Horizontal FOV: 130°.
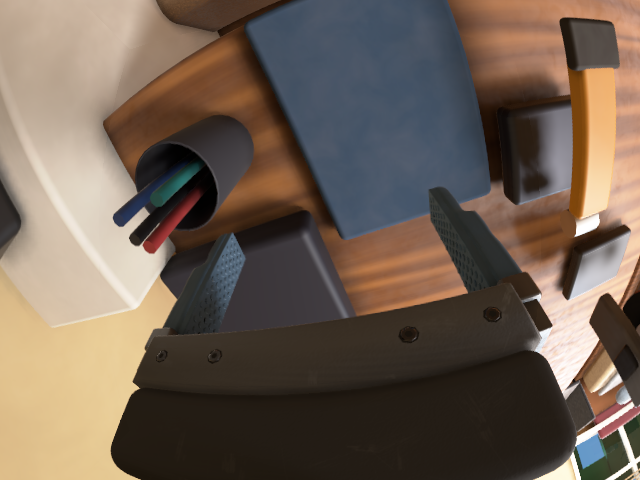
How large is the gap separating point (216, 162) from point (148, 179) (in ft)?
0.28

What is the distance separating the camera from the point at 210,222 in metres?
0.40

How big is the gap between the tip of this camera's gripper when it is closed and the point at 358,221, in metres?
0.21

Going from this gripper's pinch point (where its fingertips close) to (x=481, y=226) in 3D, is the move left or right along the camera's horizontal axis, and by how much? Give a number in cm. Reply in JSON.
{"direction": "right", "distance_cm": 6.0}

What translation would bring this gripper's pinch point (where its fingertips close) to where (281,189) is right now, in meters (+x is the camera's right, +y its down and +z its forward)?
(-0.056, -0.059, 0.212)

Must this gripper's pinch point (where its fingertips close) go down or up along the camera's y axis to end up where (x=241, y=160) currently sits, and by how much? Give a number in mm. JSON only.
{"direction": "up", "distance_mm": 77}

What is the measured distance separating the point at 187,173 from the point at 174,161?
0.11m

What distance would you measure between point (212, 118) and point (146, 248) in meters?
0.18

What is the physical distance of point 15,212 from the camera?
221mm

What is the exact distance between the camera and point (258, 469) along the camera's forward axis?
0.132 feet

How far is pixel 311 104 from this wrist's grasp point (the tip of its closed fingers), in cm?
18.4

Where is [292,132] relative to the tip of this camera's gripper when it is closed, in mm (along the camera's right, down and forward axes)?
(-37, -113, 147)

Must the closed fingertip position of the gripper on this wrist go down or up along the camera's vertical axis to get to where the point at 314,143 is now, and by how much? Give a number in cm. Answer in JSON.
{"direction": "up", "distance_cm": 9.9}

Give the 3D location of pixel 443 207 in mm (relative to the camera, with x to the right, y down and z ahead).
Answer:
(57, -15, 121)

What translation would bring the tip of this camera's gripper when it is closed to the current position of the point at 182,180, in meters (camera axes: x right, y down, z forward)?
(-0.116, -0.040, 0.051)

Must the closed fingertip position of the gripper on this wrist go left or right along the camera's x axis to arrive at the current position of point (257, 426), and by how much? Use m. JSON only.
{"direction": "left", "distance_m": 0.018}

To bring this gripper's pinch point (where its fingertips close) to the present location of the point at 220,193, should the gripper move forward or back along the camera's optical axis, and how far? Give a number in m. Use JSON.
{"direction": "forward", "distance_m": 0.079}

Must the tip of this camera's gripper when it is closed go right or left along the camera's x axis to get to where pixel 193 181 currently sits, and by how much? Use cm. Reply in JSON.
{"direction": "left", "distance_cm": 14.0}

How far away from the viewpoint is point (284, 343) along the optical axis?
6.7 cm

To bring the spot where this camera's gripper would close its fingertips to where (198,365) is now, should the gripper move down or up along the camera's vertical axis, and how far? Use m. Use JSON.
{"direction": "down", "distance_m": 0.042}
